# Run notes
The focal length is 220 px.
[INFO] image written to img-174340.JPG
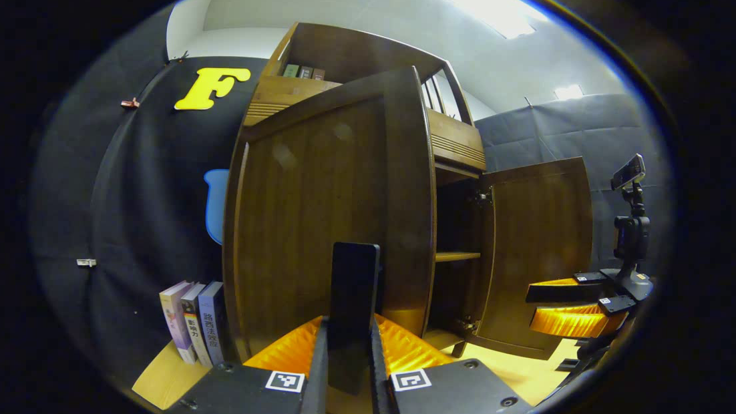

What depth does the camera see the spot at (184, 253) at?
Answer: 50.5 cm
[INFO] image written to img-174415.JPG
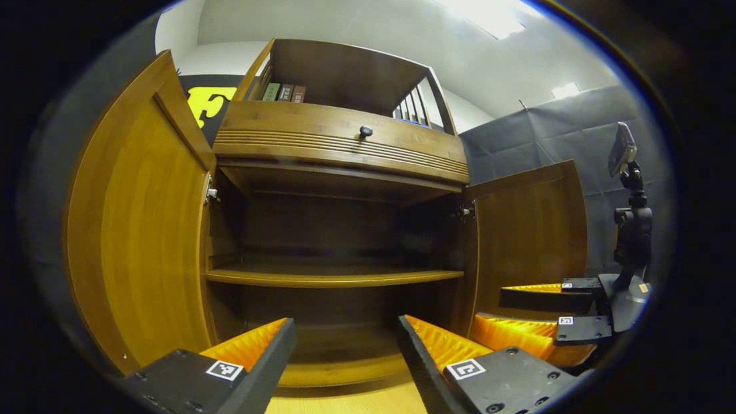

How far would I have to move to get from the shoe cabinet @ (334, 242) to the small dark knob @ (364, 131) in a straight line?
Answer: 43.4 cm
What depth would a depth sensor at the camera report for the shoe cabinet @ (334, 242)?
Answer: 69.3 cm
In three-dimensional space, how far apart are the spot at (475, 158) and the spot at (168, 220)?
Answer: 152.3 cm
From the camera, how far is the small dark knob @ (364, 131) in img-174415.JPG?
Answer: 39.9 cm
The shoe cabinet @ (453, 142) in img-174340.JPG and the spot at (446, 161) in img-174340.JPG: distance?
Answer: 6.7 cm
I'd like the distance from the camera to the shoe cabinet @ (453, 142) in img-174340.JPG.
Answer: 47.0 cm
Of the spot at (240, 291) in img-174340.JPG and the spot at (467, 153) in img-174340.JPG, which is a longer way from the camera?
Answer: The spot at (467, 153) in img-174340.JPG
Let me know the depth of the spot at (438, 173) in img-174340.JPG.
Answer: 50.5 cm
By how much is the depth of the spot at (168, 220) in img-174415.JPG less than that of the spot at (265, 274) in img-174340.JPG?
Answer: 7.2 cm
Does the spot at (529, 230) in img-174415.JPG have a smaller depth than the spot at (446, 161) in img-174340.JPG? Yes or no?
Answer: Yes
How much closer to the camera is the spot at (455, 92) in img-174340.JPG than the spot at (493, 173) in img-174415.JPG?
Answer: 54.9 cm
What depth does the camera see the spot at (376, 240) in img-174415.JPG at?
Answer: 74.4 cm
